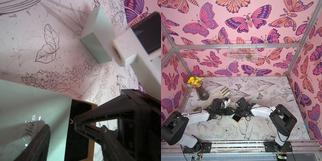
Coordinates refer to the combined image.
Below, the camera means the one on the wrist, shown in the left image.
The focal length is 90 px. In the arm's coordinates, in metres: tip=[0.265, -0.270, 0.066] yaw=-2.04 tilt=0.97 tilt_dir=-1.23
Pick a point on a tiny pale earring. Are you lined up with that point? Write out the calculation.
Tiny pale earring: pixel (72, 121)
Spot straight below the gripper: (62, 125)
Gap right in the picture ≈ 0.028 m
Gap up in the picture ≈ -0.003 m
Picture right, in the arm's axes = (cos(yaw), sin(yaw)) = (cos(-2.04), sin(-2.04)) = (-0.452, -0.892)
Picture up, in the arm's axes = (-sin(yaw), cos(yaw)) = (0.892, -0.452)
Move = gap right × picture right + gap up × picture up = 0.028 × (-0.452, -0.892) + (-0.003) × (0.892, -0.452) = (-0.015, -0.024) m
New position = tip + move = (0.265, -0.270) + (-0.015, -0.024) = (0.250, -0.294) m
Length of the move = √((-0.015)² + (-0.024)²) = 0.028 m
Lined up (within 0.02 m)? 0.028 ≥ 0.02, so no
